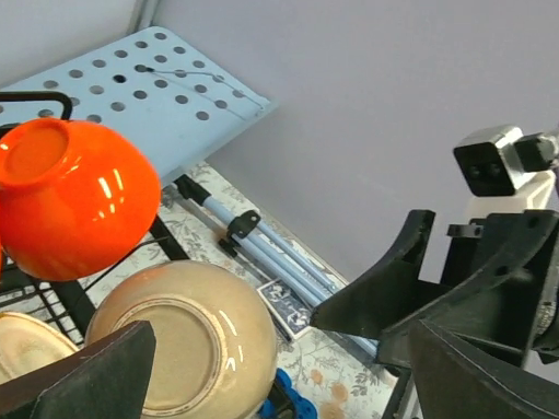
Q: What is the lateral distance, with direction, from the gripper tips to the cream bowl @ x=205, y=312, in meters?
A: 0.041 meters to the left.
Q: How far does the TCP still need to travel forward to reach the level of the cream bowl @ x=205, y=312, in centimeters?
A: Approx. 5.4 centimeters.
